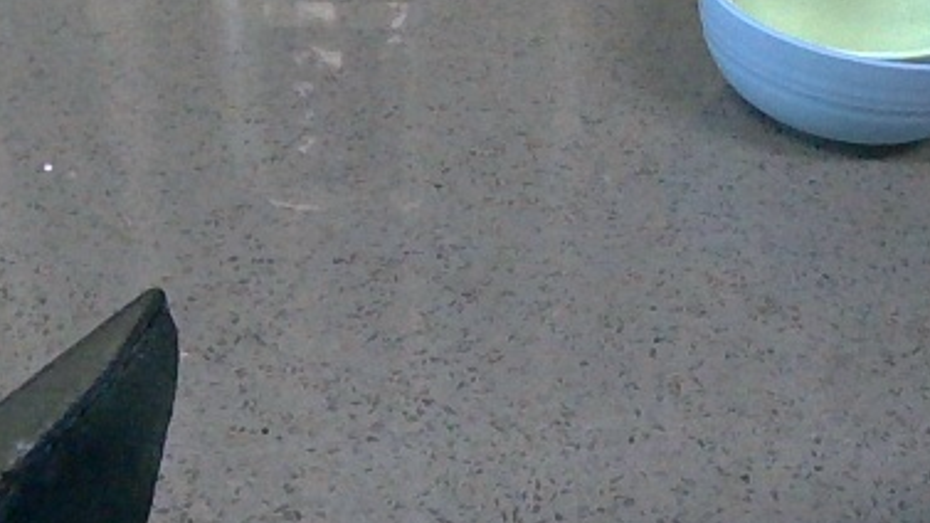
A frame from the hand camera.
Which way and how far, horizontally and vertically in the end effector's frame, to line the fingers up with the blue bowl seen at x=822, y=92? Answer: 0.115m to the right, 0.101m down
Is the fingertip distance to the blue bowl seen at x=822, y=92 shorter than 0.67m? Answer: yes
